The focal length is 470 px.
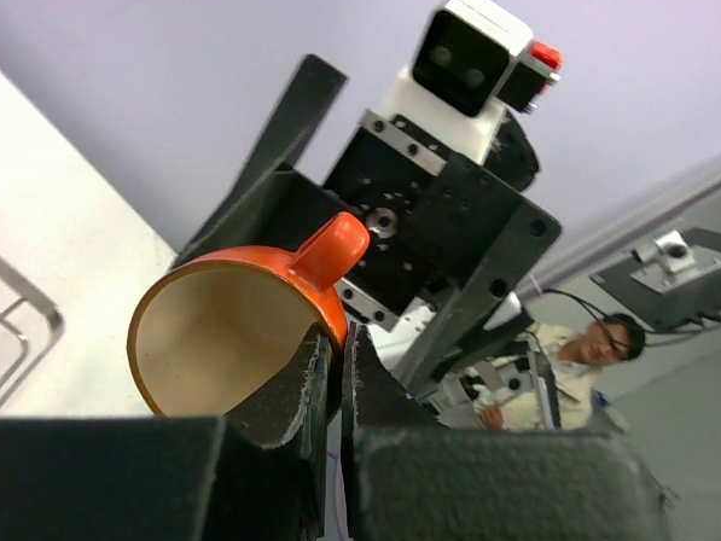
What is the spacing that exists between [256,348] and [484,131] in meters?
0.151

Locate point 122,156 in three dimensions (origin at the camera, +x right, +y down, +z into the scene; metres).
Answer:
(-0.352, -0.169, 0.698)

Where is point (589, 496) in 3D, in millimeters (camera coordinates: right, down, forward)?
(16, 16, 32)

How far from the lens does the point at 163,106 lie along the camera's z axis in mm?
671

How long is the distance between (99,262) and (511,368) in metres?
0.688

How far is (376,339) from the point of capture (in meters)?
0.535

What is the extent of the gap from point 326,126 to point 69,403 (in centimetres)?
47.5

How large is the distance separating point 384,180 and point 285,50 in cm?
49.1

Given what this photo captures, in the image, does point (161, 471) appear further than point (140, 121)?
No

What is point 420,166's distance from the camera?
9.02 inches

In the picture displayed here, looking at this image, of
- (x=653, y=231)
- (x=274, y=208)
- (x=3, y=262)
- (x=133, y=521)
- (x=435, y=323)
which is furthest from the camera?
(x=653, y=231)

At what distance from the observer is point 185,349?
15.5cm

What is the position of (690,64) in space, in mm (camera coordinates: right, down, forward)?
(453, -283, 642)

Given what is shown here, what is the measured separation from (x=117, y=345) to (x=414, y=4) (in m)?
0.561

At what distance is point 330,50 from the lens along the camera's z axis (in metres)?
0.646

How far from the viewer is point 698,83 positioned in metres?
0.654

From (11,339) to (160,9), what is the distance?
1.491 ft

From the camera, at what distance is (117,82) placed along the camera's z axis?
2.145 feet

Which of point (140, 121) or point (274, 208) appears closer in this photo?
point (274, 208)

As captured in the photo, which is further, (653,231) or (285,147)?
(653,231)

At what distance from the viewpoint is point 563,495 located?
3.2cm

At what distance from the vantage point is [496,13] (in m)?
0.202

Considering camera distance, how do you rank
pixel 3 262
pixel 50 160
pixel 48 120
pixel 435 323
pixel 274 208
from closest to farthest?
1. pixel 435 323
2. pixel 274 208
3. pixel 3 262
4. pixel 50 160
5. pixel 48 120
